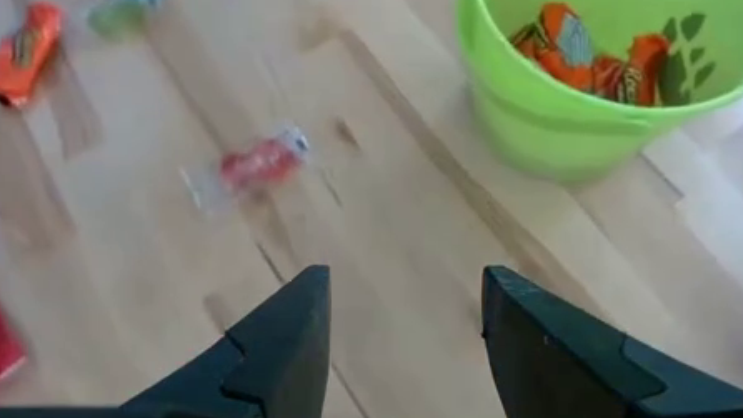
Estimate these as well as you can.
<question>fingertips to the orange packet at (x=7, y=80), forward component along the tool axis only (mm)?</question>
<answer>264 mm.</answer>
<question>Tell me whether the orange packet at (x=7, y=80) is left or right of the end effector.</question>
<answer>Left, no doubt.</answer>
